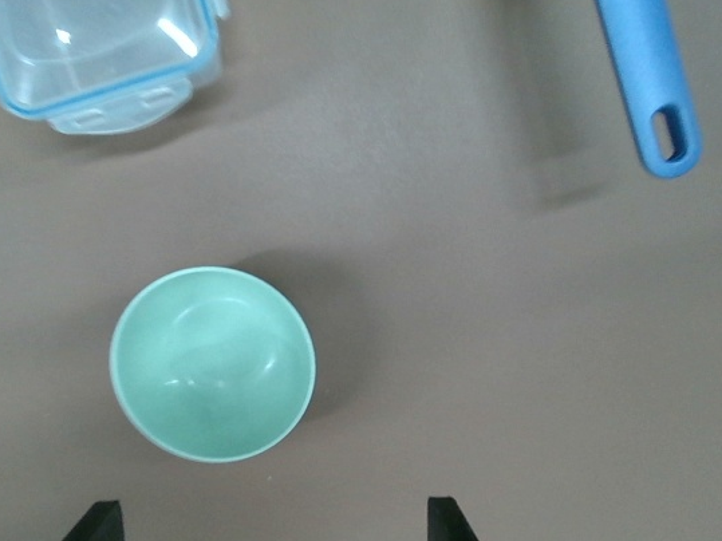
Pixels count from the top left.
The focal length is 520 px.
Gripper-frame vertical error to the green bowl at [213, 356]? up by 0.7 cm
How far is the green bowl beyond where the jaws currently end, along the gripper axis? 22.1 cm
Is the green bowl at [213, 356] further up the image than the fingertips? yes
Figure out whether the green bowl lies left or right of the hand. left
